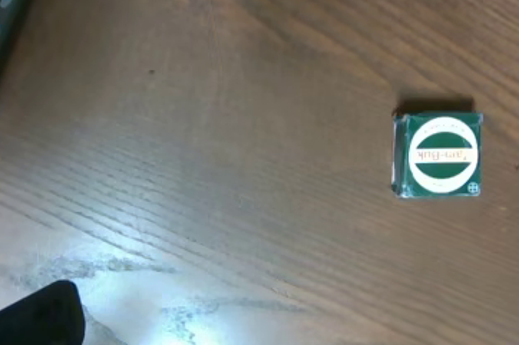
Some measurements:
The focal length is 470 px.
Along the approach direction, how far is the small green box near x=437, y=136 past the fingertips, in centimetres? About 24 centimetres along the axis.
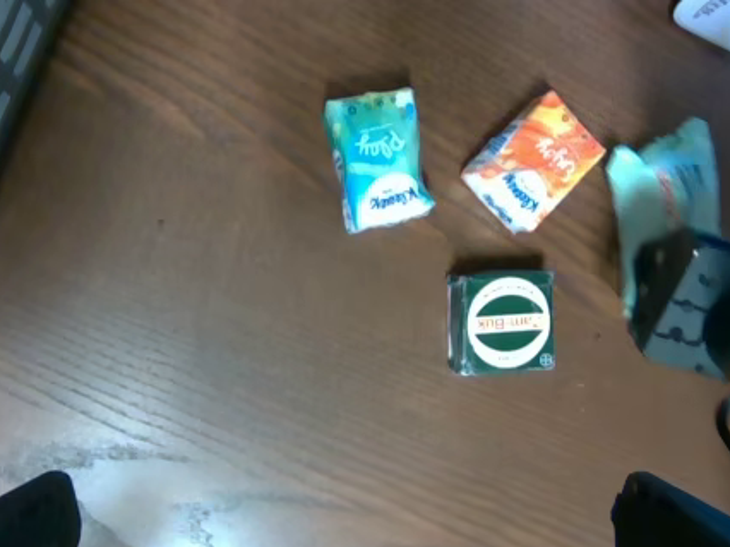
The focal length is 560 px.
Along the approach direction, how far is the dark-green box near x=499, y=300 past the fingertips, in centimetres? About 24 centimetres along the axis.
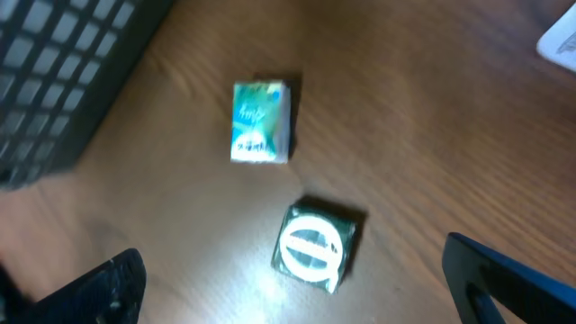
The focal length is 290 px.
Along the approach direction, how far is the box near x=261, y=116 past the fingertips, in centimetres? About 19 centimetres along the axis.
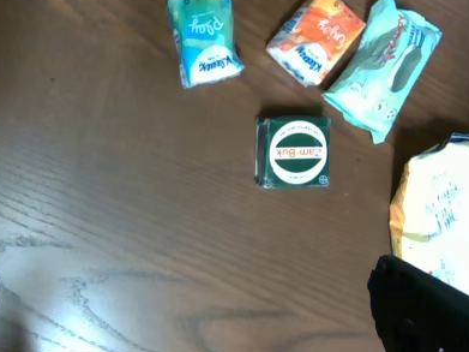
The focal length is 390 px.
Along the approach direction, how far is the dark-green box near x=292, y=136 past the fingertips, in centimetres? About 24 centimetres along the axis.
